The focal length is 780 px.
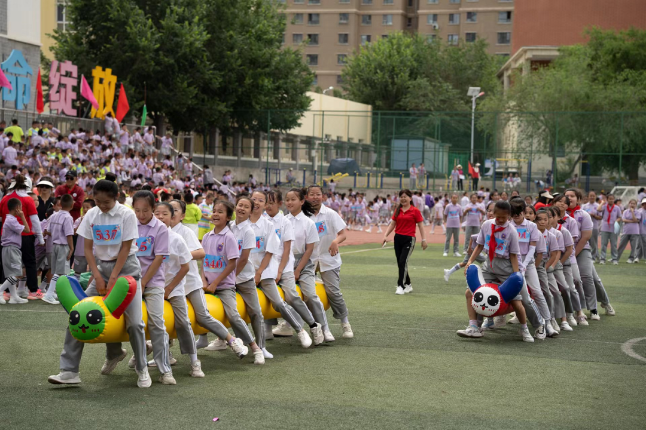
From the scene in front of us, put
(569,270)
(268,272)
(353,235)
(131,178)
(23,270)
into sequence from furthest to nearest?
(353,235)
(131,178)
(23,270)
(569,270)
(268,272)

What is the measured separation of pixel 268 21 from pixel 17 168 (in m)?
26.8

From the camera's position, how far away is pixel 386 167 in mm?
41500

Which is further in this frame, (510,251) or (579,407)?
(510,251)

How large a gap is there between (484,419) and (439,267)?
1275 centimetres

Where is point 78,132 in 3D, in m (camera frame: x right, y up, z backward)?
(-8.65, 2.92, -27.38)

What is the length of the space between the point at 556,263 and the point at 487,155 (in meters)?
30.1

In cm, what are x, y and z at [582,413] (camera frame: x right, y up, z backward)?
(216, -165, -645)

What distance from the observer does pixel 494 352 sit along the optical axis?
8.98 m

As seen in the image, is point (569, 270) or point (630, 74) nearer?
point (569, 270)

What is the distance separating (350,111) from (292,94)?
14.5 feet

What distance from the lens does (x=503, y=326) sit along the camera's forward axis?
10.9 meters

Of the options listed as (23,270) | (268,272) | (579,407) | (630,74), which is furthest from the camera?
(630,74)

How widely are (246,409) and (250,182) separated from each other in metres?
33.7

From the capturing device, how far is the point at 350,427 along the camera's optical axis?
587cm

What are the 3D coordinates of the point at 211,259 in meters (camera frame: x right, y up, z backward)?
(-1.15, -0.46, -8.02)

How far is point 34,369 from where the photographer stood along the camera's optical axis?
7.48 meters

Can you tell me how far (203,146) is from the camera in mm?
42406

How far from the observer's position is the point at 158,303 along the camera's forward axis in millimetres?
6965

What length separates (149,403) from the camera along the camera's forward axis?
638cm

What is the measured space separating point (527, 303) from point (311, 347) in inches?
108

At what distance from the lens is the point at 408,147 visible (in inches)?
1618

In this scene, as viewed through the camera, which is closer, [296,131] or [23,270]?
[23,270]
